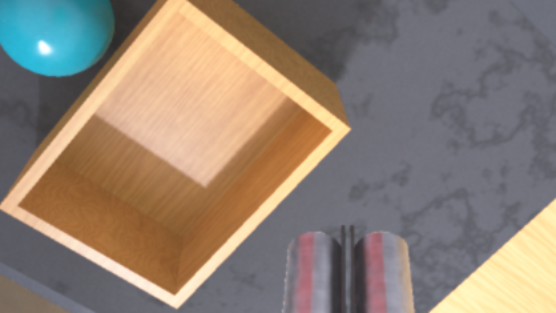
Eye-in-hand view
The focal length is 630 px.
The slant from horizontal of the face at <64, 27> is 25 deg.
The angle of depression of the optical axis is 61 deg.
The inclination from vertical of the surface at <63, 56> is 60 deg.
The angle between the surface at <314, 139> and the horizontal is 89 deg.
